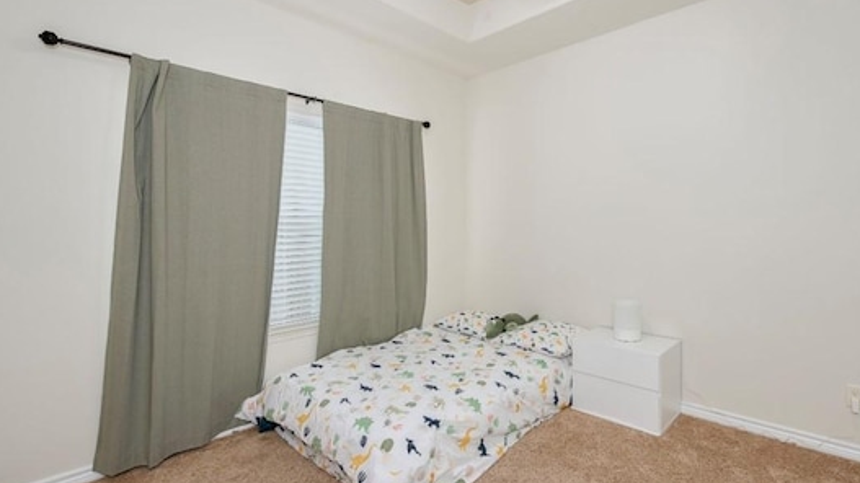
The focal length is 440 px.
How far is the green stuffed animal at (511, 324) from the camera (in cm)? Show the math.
Edges: (484, 337), (538, 315)
Physical span ≈ 41.1 cm
Apparent span = √((538 - 484)² + (337 - 315)²) = 58 px
Distance from the camera = focal length · physical span / apparent span = 440 · 41.1 / 58 = 311.8 cm
